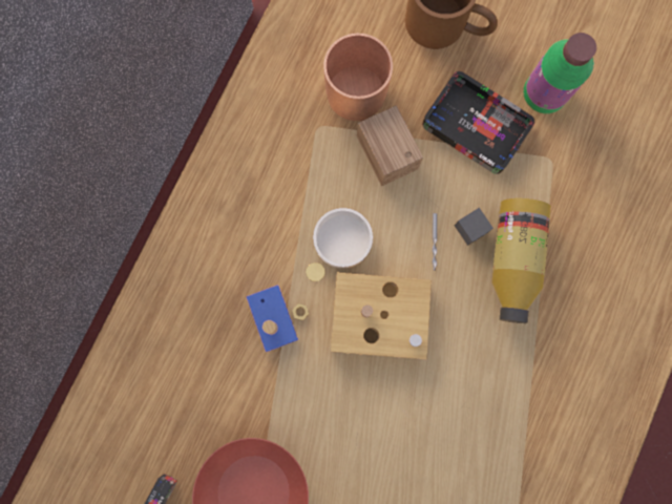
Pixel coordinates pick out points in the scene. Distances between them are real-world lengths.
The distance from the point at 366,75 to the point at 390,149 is 0.117 m.
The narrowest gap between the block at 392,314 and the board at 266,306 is 0.036 m.
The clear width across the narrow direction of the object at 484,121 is 0.065 m.
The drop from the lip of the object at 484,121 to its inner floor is 0.016 m.
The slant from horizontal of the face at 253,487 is 0°.
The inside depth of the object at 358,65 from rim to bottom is 0.074 m.
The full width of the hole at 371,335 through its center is 0.017 m.
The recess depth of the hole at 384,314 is 0.011 m.
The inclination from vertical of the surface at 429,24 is 0°.
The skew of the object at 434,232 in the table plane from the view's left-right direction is 88°.
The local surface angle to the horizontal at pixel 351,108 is 89°.
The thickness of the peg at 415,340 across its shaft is 0.012 m.
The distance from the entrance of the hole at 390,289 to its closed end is 0.022 m.
